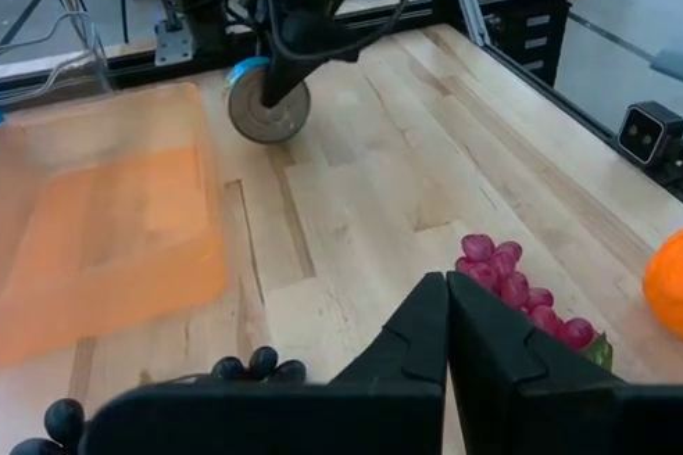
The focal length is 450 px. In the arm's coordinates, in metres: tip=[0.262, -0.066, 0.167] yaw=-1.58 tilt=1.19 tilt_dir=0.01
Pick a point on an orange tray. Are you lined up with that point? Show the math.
Orange tray: at (90, 246)
Going straight down, the gripper lands: below the image
Gap right in the image ~ -0.299 m
Gap up in the image ~ 0.201 m
Image right, in the arm's axes = (cos(yaw), sin(yaw)) = (cos(-1.58), sin(-1.58)) = (-0.009, -1.000)
Image up, in the arm's axes = (-sin(yaw), cos(yaw)) = (1.000, -0.009)
Move = gap right * image right + gap up * image up = -0.299 * (-0.009, -1.000) + 0.201 * (1.000, -0.009) = (0.204, 0.297) m
New position = tip + move = (0.262, -0.066) + (0.204, 0.297) = (0.466, 0.231) m
Length of the move = sqrt(0.204**2 + 0.297**2) = 0.360 m
Lined up (within 0.02 m)? 0.360 >= 0.02, so no
